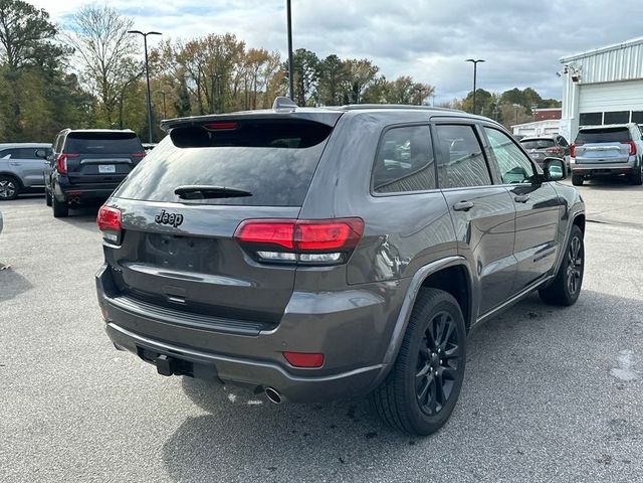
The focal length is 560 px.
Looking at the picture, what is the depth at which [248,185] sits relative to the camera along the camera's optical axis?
268 centimetres

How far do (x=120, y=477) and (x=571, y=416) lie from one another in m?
2.49

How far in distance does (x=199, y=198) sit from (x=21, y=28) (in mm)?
46485

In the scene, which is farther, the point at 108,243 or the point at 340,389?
the point at 108,243

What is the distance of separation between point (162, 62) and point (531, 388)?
51656mm

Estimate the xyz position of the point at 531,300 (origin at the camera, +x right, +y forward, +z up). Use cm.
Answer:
(210, 557, -59)

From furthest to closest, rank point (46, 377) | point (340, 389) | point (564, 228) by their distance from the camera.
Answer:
point (564, 228)
point (46, 377)
point (340, 389)

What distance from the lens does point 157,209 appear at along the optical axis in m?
2.87

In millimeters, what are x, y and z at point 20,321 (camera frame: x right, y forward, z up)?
(-2749, 5105, -730)

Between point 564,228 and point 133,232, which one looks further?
point 564,228

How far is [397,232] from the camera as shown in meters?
2.72

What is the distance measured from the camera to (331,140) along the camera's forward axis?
2697mm

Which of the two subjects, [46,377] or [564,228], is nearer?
[46,377]

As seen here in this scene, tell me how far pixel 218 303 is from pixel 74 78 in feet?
150

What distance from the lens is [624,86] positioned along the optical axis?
25.4 metres

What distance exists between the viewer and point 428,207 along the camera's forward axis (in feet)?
9.89

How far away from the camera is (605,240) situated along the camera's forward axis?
8.52 meters

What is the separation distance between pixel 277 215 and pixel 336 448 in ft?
4.36

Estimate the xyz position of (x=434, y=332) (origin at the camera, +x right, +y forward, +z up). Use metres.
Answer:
(0.63, 3.12, -0.51)

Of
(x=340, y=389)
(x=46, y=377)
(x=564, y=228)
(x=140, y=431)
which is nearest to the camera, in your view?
(x=340, y=389)

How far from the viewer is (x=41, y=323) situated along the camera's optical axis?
5035 mm

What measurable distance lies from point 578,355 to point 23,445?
3.68 m

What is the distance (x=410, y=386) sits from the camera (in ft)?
9.35
